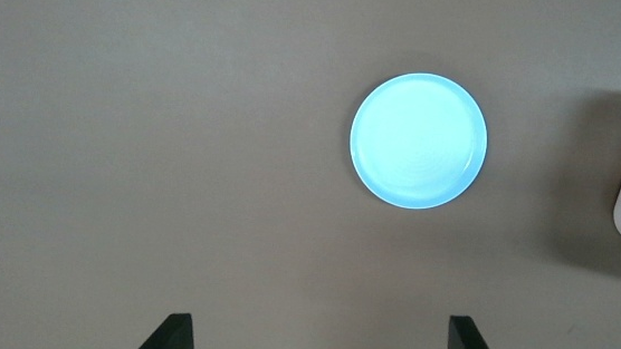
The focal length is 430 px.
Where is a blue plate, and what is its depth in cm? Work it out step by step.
Position in the image: (419, 135)
Edges: (350, 141), (486, 141)
Size in the image = 486 - 350 = 136 px
Actual size ≈ 18.6 cm
Distance = focal length * actual size / size in the image = 430 * 18.6 / 136 = 58.8 cm
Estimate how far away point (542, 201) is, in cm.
61.8
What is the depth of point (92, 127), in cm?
61.4
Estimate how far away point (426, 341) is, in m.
0.66
